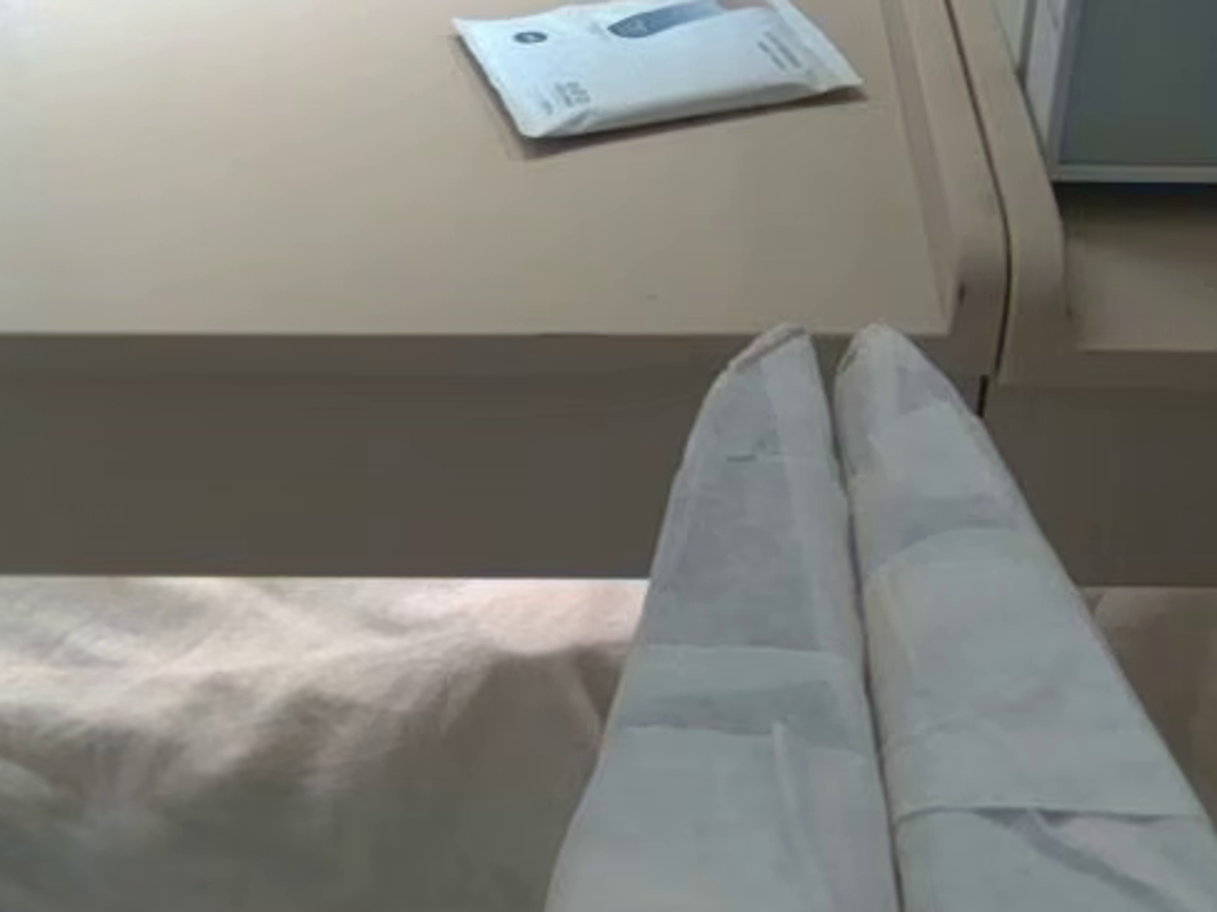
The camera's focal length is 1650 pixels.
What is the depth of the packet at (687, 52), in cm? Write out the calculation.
Real size ≈ 12.1 cm
Endpoints: (492, 82), (823, 32)
Size in pixels = √((823 − 492)² + (82 − 32)²) = 335 px
Depth = focal length × real size / size in pixels = 1650 × 12.1 / 335 = 59.6 cm
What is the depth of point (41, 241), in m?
0.49
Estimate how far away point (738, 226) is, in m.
0.50
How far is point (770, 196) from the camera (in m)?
0.51
